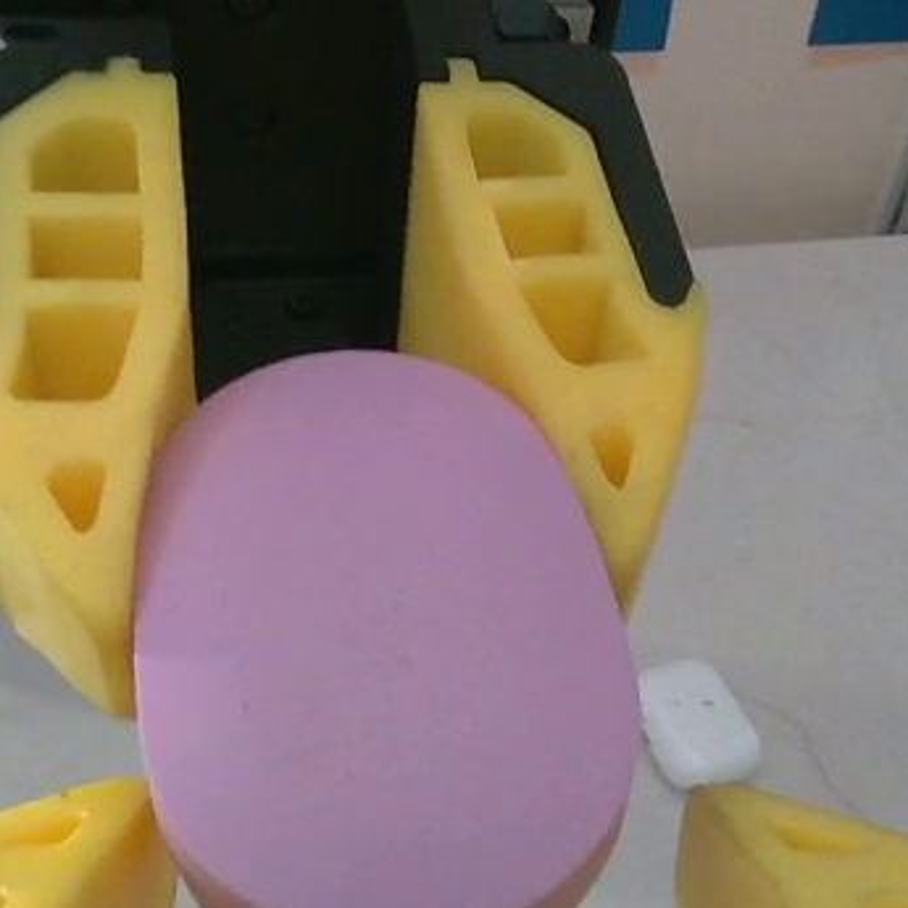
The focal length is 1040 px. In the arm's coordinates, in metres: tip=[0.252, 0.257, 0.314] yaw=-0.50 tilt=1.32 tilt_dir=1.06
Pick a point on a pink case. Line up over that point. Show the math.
Pink case: at (367, 646)
Going straight down, the gripper lands at: (428, 831)
Error right in the picture ≈ -0.006 m
Error up in the picture ≈ 0.005 m
Picture right, in the arm's axes = (cos(yaw), sin(yaw)) = (cos(-0.50), sin(-0.50)) = (0.878, -0.479)
Picture up, in the arm's axes = (-sin(yaw), cos(yaw)) = (0.479, 0.878)
Move = error right × picture right + error up × picture up = -0.006 × (0.878, -0.479) + 0.005 × (0.479, 0.878) = (-0.003, 0.007) m
New position = tip + move = (0.252, 0.257) + (-0.003, 0.007) = (0.249, 0.264) m
Distance to move = √((-0.003)² + 0.007²) = 0.008 m
Lined up already (within 0.02 m)? 0.008 < 0.02, so yes
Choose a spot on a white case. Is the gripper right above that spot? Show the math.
White case: at (701, 725)
Going straight down, the gripper lands at: (428, 831)
Error right in the picture ≈ 0.130 m
Error up in the picture ≈ 0.209 m
Picture right, in the arm's axes = (cos(yaw), sin(yaw)) = (cos(-0.50), sin(-0.50)) = (0.878, -0.479)
Picture up, in the arm's axes = (-sin(yaw), cos(yaw)) = (0.479, 0.878)
Move = error right × picture right + error up × picture up = 0.130 × (0.878, -0.479) + 0.209 × (0.479, 0.878) = (0.214, 0.121) m
New position = tip + move = (0.252, 0.257) + (0.214, 0.121) = (0.466, 0.378) m
Distance to move = √(0.214² + 0.121²) = 0.246 m
Lined up (within 0.02 m)? 0.246 ≥ 0.02, so no
